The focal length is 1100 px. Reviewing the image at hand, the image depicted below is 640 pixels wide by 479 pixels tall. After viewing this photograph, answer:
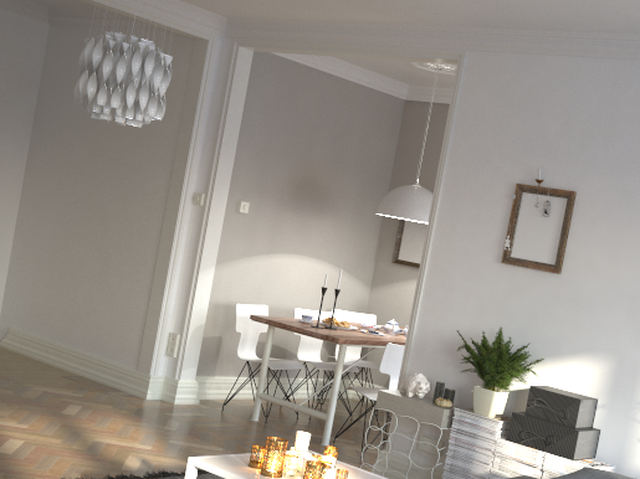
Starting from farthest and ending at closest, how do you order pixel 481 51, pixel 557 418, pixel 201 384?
pixel 201 384 > pixel 481 51 > pixel 557 418

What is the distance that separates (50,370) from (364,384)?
8.71 ft

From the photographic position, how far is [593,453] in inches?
227

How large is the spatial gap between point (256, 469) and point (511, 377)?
86.9 inches

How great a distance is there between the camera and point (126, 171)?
8.53 m

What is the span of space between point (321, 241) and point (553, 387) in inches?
139

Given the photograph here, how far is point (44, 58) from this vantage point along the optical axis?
939cm

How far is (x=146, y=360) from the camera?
8130 mm

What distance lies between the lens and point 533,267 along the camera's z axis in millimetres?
6161

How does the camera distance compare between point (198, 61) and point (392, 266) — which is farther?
point (392, 266)

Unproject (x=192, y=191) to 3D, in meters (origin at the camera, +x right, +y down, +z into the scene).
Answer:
(-0.91, -0.34, 8.12)

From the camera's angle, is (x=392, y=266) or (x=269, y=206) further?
(x=392, y=266)

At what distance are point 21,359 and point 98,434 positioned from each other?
8.04ft

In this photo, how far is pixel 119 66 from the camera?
435 centimetres

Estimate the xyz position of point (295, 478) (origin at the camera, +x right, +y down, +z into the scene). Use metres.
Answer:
(-0.09, 0.92, 4.23)

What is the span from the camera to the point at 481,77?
6578 millimetres

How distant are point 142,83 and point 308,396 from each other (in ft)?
14.6

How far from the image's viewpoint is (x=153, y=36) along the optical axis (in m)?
8.47

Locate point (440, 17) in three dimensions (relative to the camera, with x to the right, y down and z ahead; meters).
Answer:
(0.71, -1.29, 6.46)

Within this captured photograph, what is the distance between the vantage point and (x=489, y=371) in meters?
6.01

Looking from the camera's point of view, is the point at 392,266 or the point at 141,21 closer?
the point at 141,21

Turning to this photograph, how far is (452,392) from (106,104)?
2858mm

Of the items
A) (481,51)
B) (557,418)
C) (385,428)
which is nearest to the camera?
(557,418)
